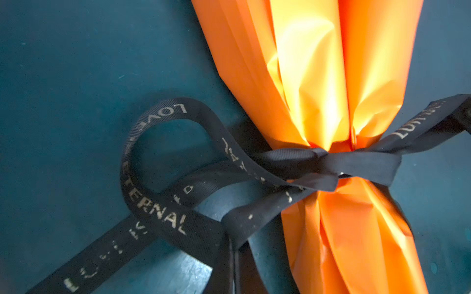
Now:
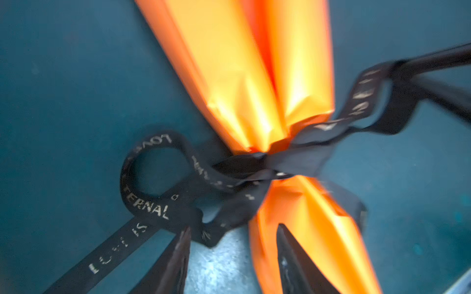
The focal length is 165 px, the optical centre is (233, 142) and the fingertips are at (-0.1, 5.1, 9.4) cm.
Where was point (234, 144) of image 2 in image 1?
[285, 132]
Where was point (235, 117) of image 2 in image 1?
[298, 94]
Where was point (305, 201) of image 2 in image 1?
[374, 215]
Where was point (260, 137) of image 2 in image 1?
[324, 129]
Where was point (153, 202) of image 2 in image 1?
[165, 206]
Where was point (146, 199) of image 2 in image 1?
[154, 199]
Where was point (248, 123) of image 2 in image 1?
[313, 105]
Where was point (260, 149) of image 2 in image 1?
[321, 145]
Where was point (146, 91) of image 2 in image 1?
[155, 48]
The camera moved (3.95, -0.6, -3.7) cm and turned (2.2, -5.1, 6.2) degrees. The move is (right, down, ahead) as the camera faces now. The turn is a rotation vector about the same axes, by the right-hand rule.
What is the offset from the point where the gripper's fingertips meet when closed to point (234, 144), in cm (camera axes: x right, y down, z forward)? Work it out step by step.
In image 1: (285, 132)
Lens distortion: small
With the camera's turn undone = (285, 132) rotated by (-2.2, 5.1, -6.2) degrees = (300, 132)
Parallax in x = 300 − 234 = 66 px
Pixels from centre = 300 − 233 = 67 px
Depth = (focal length × move right − pixels from centre × move ahead) / parallax = (165 × 3.95 − 67 × (-3.7)) / 66 = (651.75 − (-247.9)) / 66 = 899.65 / 66 = 13.6 cm
Right of the camera = (x − centre x) × depth / focal length = (234 − 233) × 13.6 / 165 = 0.1 cm
Down from the camera = (y − centre y) × depth / focal length = (144 − 142) × 13.6 / 165 = 0.2 cm
Offset = (right, down, depth) − fingertips = (0.1, 0.2, 13.6) − (-0.1, 5.1, 9.4) = (0.2, -4.9, 4.2) cm
Between the fingers? no
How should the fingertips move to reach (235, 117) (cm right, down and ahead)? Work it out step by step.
In image 1: (298, 94)
Lens distortion: small
With the camera's turn undone = (298, 94) rotated by (-2.2, 5.1, -6.2) degrees = (309, 91)
Parallax in x = 309 − 235 = 74 px
Pixels from centre = 309 − 233 = 76 px
Depth = (focal length × move right − pixels from centre × move ahead) / parallax = (165 × 3.95 − 76 × (-3.7)) / 74 = (651.75 − (-281.2)) / 74 = 932.95 / 74 = 12.6 cm
Right of the camera = (x − centre x) × depth / focal length = (235 − 233) × 12.6 / 165 = 0.2 cm
Down from the camera = (y − centre y) × depth / focal length = (117 − 142) × 12.6 / 165 = -1.9 cm
Offset = (right, down, depth) − fingertips = (0.2, -1.9, 12.6) − (-0.1, 5.1, 9.4) = (0.3, -7.0, 3.2) cm
Between the fingers? no
